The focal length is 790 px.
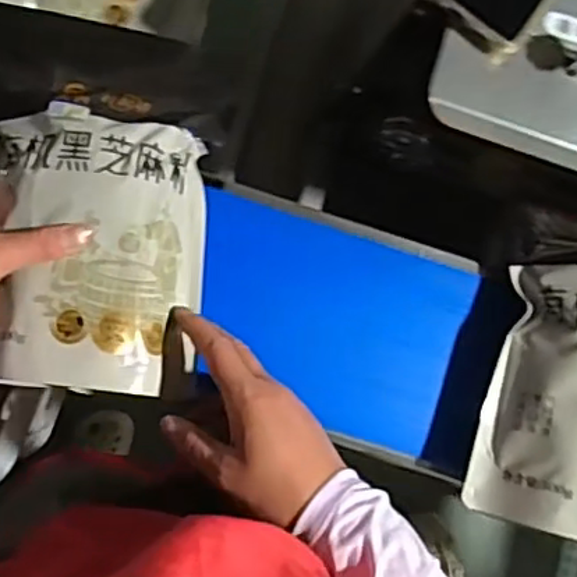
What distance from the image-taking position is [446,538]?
139.7 cm

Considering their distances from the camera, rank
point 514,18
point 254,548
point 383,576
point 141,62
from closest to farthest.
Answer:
1. point 254,548
2. point 383,576
3. point 514,18
4. point 141,62

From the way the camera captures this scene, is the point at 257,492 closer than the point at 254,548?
No

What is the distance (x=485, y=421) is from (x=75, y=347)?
27.0 cm

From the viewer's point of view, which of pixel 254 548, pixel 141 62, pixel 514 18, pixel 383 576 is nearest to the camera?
pixel 254 548

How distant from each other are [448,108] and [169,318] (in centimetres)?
20.4

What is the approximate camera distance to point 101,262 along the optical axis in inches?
18.27

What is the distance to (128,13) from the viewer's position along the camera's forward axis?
0.602 metres

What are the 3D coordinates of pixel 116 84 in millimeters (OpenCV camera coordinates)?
(-115, -136, 518)

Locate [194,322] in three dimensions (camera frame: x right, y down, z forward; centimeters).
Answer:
(-5.7, 2.1, 46.8)

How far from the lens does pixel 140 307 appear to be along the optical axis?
18.34 inches

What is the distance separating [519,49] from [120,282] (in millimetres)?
265

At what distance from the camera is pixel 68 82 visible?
51.2 centimetres

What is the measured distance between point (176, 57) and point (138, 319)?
19.5 cm

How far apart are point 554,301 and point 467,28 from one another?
0.611 feet

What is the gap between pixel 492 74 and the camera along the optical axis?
0.476 metres

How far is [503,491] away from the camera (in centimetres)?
51.3

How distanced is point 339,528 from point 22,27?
0.376m

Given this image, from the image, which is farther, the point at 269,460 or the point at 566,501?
the point at 566,501

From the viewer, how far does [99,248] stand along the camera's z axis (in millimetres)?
464

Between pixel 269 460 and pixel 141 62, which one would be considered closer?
pixel 269 460

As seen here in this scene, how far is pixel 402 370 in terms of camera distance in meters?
0.572

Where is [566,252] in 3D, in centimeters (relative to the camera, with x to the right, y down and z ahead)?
(18.3, -2.3, 54.8)
